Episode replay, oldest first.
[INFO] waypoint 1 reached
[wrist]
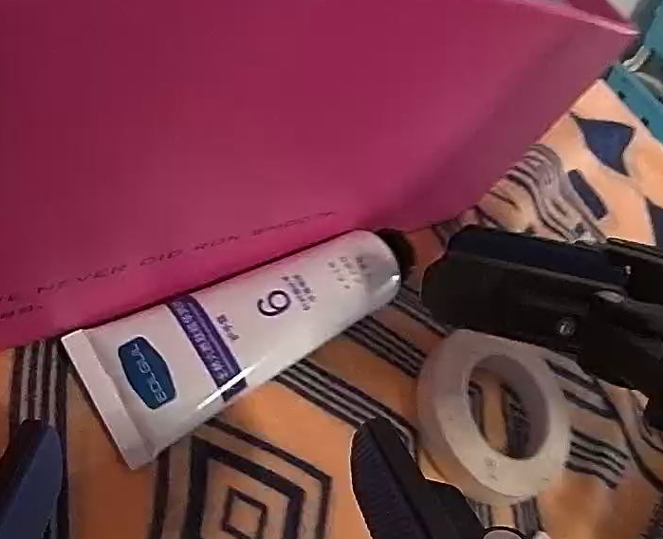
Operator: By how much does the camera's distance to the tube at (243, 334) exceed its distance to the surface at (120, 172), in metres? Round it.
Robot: 0.05 metres
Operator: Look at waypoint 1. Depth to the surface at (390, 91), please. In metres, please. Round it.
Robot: 0.12 metres
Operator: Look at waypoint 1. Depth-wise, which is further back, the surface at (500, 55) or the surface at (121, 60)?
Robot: the surface at (500, 55)
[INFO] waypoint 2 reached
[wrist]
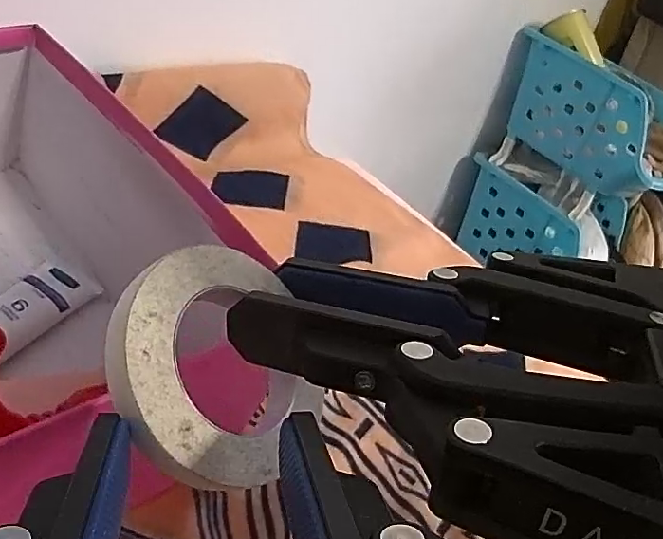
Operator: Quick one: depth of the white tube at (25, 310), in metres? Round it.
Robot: 0.25 metres
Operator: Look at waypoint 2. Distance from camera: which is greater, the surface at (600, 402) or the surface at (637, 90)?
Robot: the surface at (637, 90)
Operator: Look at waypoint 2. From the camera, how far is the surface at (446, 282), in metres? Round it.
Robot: 0.16 metres
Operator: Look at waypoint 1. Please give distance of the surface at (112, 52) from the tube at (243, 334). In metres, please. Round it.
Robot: 0.09 metres
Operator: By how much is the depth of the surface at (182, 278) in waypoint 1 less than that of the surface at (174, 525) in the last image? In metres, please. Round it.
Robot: 0.08 metres
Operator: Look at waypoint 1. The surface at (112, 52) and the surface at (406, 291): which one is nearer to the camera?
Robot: the surface at (112, 52)
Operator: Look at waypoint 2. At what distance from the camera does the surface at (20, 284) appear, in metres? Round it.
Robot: 0.26 metres
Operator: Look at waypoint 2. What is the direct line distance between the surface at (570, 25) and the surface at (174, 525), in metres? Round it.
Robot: 0.80 metres
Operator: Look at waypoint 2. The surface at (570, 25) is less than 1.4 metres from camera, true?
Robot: yes
